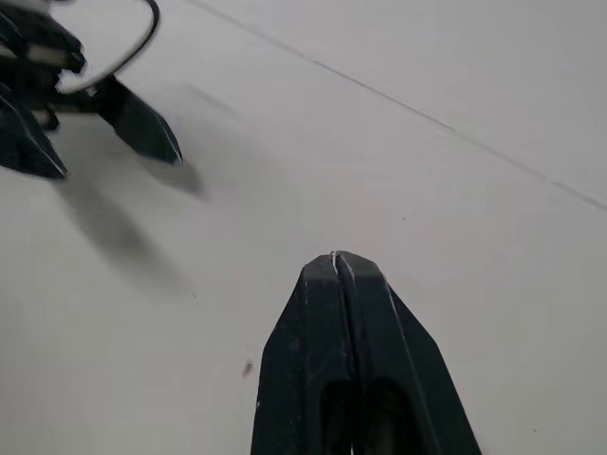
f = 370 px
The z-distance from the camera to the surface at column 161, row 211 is 24.4 centimetres.
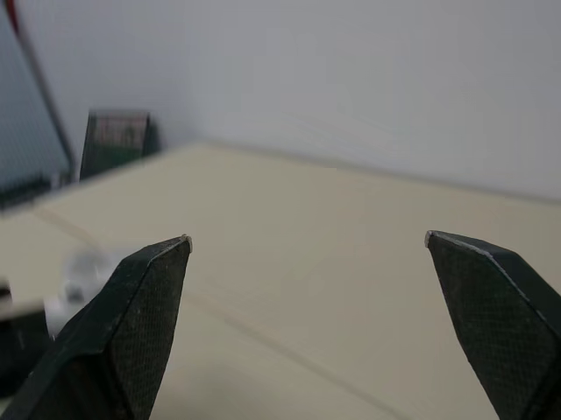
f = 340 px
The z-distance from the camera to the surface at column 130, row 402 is 6.2 centimetres.
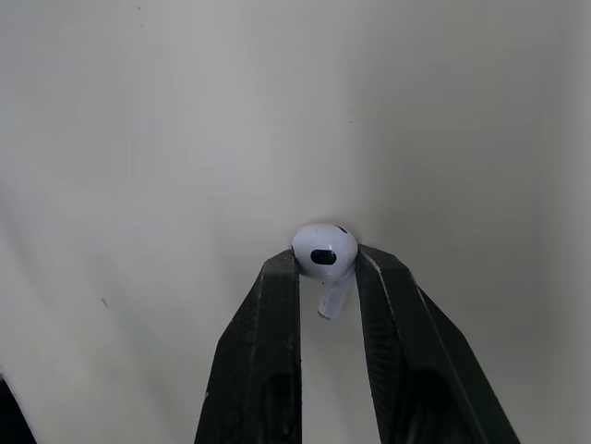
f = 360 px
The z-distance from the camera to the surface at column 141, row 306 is 12.8 centimetres.
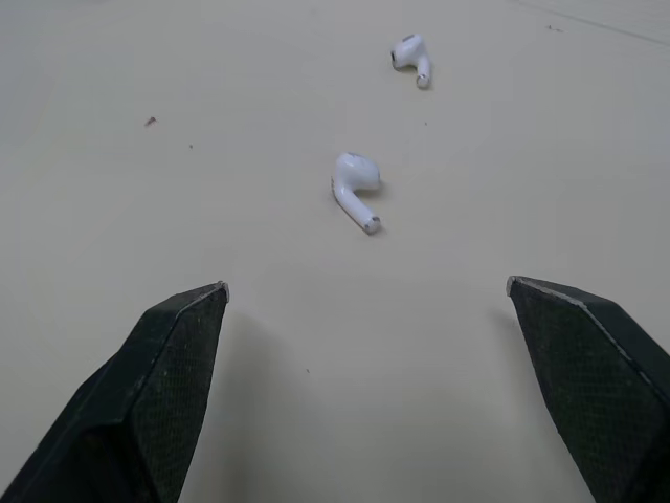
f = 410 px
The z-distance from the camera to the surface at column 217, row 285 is 9.7 centimetres.
